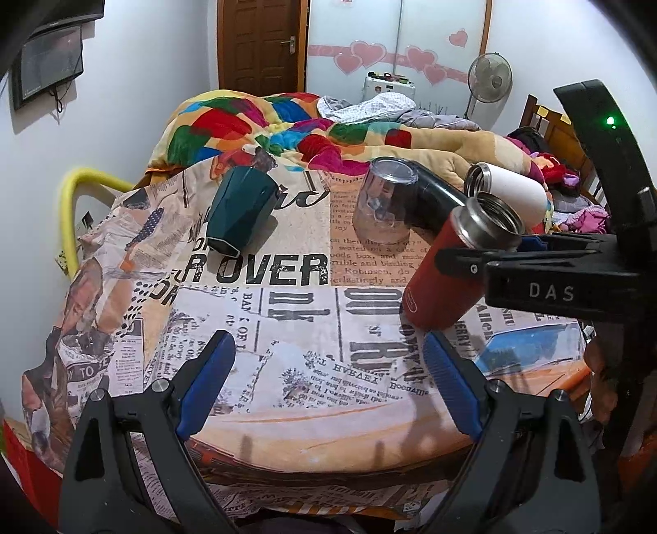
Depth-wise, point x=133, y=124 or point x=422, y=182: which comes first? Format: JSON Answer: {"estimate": "point x=422, y=182"}
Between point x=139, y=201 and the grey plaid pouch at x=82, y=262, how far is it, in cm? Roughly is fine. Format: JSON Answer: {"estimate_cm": null}
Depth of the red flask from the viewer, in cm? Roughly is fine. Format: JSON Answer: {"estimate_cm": 16}
